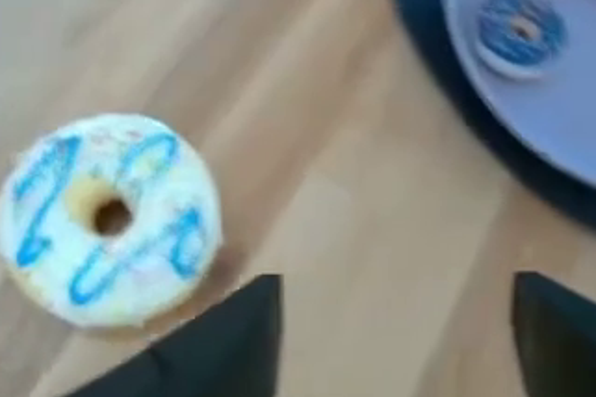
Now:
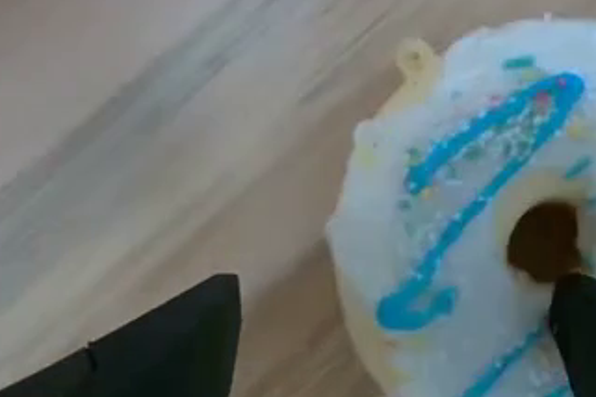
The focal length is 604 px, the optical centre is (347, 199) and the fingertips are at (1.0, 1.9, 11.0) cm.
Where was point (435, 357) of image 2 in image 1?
[50, 270]
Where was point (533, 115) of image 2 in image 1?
[61, 154]
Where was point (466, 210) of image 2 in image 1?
[45, 202]
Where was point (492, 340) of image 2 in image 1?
[76, 252]
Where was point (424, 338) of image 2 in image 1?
[41, 263]
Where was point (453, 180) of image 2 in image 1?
[35, 191]
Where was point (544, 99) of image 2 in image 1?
[64, 147]
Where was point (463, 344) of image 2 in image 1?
[61, 258]
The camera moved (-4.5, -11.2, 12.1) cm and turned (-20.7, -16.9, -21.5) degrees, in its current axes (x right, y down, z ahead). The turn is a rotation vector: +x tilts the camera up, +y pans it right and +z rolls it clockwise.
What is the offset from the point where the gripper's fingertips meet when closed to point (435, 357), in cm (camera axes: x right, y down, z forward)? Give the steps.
Same point in image 1: (50, 270)
Lens distortion: small
Corrected for the turn = (50, 270) rotated by (20.7, 16.9, 21.5) degrees = (272, -23)
Disparity in y = -23 - 357 = -380 px
Pixels from centre = -23 - 199 = -222 px
Depth = (focal length × move down - pixels from centre × move ahead) / disparity = (604 × (-11.2) - (-222) × 12.1) / (-380) = (-6764.8 - (-2686.2)) / (-380) = -4078.6 / (-380) = 10.7 cm
Right of the camera = (x - centre x) × depth / focal length = (435 - 347) × 10.7 / 604 = 1.6 cm
Down from the camera = (y - centre y) × depth / focal length = (357 - 199) × 10.7 / 604 = 2.8 cm
Offset = (right, down, depth) - fingertips = (1.6, 2.8, 10.7) - (1.0, 1.9, 11.0) = (0.6, 0.9, -0.3) cm
Between the fingers? yes
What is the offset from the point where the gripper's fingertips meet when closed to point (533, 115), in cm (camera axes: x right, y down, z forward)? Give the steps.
Same point in image 1: (61, 154)
Lens distortion: small
Corrected for the turn = (61, 154) rotated by (20.7, 16.9, 21.5) degrees = (312, -141)
Disparity in y = -141 - 115 = -256 px
Pixels from centre = -141 - 199 = -340 px
Depth = (focal length × move down - pixels from centre × move ahead) / disparity = (604 × (-11.2) - (-340) × 12.1) / (-256) = (-6764.8 - (-4114)) / (-256) = -2650.8 / (-256) = 10.4 cm
Right of the camera = (x - centre x) × depth / focal length = (533 - 347) × 10.4 / 604 = 3.2 cm
Down from the camera = (y - centre y) × depth / focal length = (115 - 199) × 10.4 / 604 = -1.4 cm
Offset = (right, down, depth) - fingertips = (3.2, -1.4, 10.4) - (1.0, 1.9, 11.0) = (2.2, -3.3, -0.6) cm
Between the fingers? no
